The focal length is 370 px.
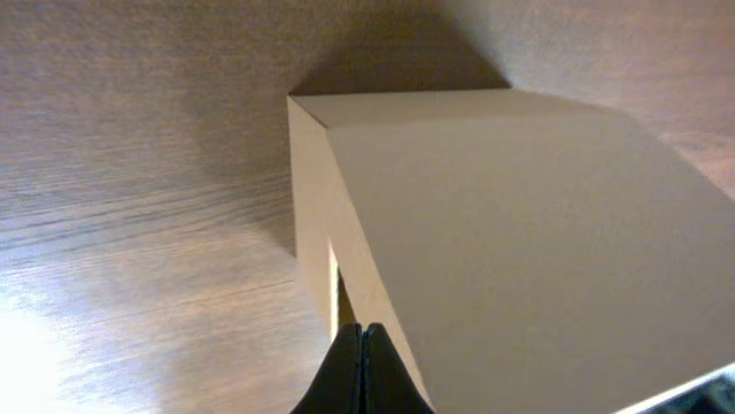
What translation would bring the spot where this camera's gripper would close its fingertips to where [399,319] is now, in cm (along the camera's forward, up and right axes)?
(2.5, -0.2, 1.0)

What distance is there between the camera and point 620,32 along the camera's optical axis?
32.4cm

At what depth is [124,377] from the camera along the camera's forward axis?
0.299 meters

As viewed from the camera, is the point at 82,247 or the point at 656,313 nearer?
the point at 656,313

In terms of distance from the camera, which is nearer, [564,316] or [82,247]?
[564,316]

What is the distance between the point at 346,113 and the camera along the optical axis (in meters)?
0.210

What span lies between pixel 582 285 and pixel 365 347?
0.099 metres

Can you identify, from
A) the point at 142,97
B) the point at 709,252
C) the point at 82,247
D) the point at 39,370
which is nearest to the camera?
the point at 709,252

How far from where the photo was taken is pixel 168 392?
0.320 m

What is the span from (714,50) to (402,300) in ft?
1.504

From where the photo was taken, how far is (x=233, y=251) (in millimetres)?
286

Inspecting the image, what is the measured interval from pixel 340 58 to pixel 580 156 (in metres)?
0.162

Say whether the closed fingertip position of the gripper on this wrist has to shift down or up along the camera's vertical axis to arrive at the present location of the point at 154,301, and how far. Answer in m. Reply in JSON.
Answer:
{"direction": "down", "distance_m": 0.037}

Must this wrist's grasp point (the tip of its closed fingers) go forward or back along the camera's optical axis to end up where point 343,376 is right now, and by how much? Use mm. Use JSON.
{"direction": "back", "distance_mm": 29}

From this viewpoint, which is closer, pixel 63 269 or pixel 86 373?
pixel 63 269

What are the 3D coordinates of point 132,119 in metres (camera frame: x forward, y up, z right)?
(0.227, 0.055, -0.146)

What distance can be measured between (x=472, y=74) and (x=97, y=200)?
281 mm

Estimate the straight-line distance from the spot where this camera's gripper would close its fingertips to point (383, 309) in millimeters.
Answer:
35

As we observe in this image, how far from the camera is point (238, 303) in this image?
306mm

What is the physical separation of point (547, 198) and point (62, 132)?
26.9 cm

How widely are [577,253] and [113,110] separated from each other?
0.259 metres

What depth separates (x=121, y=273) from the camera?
0.864 feet

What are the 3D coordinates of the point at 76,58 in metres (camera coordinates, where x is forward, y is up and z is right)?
(0.206, 0.084, -0.164)

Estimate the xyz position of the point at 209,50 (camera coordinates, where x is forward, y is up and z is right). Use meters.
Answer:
(0.226, 0.097, -0.098)

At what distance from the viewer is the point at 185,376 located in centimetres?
31.9

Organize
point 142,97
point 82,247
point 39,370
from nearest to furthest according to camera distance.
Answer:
point 142,97 → point 82,247 → point 39,370

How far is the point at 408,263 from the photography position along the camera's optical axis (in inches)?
5.24
